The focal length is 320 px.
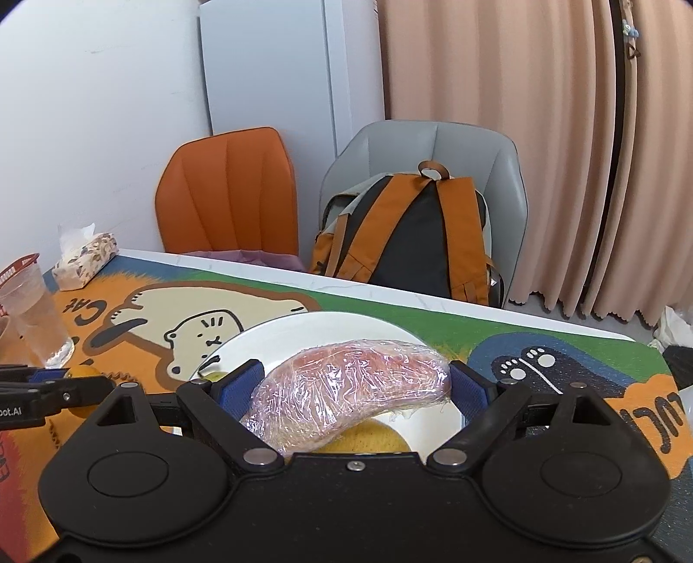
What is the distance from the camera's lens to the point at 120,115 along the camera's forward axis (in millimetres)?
660

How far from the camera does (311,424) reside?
0.106m

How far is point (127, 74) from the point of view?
2.054ft

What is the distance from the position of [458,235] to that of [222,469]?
55.1cm

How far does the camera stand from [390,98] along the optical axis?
117.8cm

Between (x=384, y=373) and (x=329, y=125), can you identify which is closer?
(x=384, y=373)

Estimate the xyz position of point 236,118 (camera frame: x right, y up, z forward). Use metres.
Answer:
(-0.412, 0.569, 0.944)

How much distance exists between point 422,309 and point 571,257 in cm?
129.2

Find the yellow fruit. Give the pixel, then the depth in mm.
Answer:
(368, 438), 143 mm

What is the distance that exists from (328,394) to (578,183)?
1.385 metres

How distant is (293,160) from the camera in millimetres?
968

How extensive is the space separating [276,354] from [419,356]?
175 millimetres

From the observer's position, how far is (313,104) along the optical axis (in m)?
0.855

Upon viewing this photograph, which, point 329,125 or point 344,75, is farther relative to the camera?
point 329,125

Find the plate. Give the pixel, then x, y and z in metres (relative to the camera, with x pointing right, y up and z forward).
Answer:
(321,331), at (-0.031, -0.041, 0.283)

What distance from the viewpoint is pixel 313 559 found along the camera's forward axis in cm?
3.3

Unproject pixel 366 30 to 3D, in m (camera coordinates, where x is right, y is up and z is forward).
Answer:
(0.035, 0.903, 0.879)

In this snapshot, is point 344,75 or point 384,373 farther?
point 344,75

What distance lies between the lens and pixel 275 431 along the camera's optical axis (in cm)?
10.3

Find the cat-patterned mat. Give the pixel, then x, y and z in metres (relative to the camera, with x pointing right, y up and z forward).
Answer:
(204, 329), at (-0.176, -0.051, 0.340)
